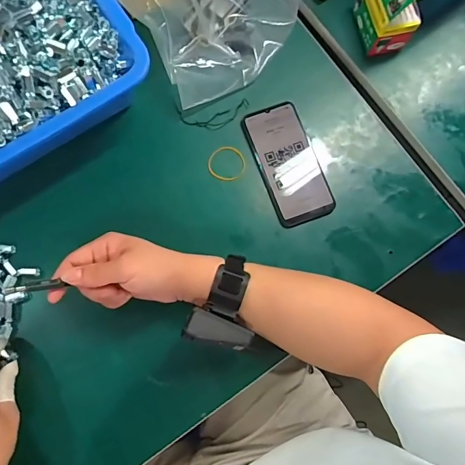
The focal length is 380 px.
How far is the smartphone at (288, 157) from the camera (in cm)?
48.2
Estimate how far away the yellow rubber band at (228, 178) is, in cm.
48.9
